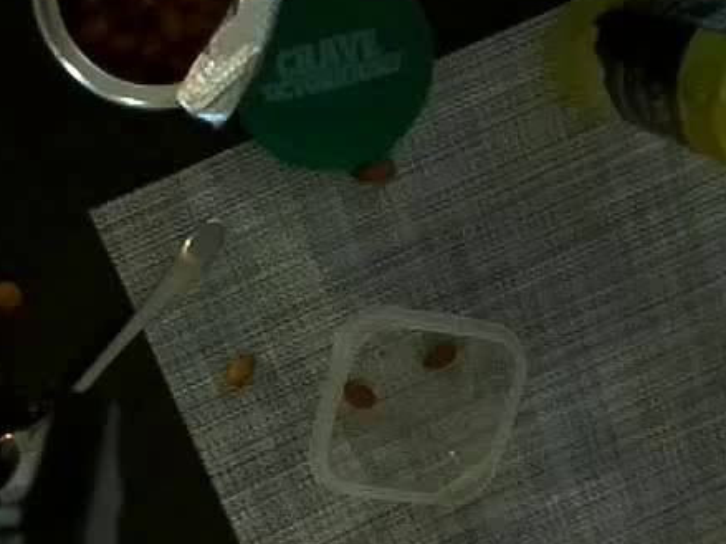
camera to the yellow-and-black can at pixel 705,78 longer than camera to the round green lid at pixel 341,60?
No
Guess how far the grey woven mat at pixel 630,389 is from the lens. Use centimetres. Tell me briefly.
The grey woven mat at pixel 630,389 sits 60.0 centimetres from the camera.
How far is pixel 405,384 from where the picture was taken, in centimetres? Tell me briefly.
From the lens, pixel 405,384 is about 56.6 centimetres away.
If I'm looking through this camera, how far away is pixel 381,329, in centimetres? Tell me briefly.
Pixel 381,329 has a depth from the camera of 55.2 centimetres.
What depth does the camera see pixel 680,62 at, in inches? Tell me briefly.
The z-distance from the camera to pixel 680,62 is 17.1 inches.
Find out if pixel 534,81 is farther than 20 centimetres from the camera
Yes
